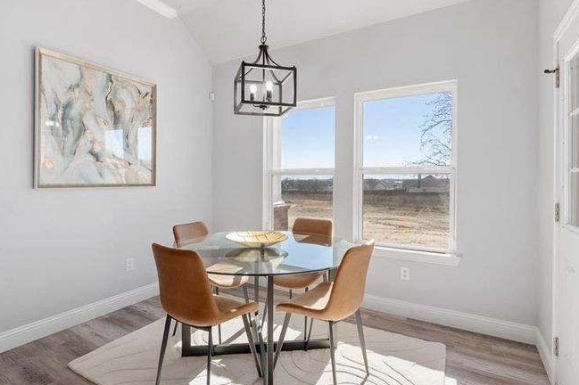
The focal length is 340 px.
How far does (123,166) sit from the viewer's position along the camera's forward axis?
3122 mm

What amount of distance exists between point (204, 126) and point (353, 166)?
1898mm

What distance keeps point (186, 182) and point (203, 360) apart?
210 cm

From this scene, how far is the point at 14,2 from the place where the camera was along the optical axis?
2.30 metres

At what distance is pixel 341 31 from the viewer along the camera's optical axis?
10.9 feet

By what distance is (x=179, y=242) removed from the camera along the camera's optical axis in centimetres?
260

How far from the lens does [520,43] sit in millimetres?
2636

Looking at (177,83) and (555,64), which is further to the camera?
(177,83)

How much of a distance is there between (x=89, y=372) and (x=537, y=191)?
3336 millimetres

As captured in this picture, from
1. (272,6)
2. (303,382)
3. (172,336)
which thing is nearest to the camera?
(303,382)

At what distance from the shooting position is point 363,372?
7.29 feet

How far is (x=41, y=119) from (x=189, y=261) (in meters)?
1.83

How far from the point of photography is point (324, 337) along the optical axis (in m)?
2.70

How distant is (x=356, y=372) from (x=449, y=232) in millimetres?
1500

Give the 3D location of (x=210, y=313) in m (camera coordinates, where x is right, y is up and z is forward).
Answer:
(-0.43, -0.64, 1.81)

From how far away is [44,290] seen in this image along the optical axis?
8.52ft

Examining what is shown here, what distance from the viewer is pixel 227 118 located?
4.07m

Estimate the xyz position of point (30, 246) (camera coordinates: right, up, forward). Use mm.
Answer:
(-1984, -411, 2499)

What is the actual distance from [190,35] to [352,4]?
6.19 ft

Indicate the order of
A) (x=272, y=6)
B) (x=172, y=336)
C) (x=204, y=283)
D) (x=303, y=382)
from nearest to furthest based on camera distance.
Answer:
1. (x=204, y=283)
2. (x=303, y=382)
3. (x=172, y=336)
4. (x=272, y=6)

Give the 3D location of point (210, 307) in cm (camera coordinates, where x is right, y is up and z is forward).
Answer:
(-43, -60, 180)

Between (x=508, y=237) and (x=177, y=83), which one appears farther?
(x=177, y=83)

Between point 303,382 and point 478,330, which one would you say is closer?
point 303,382
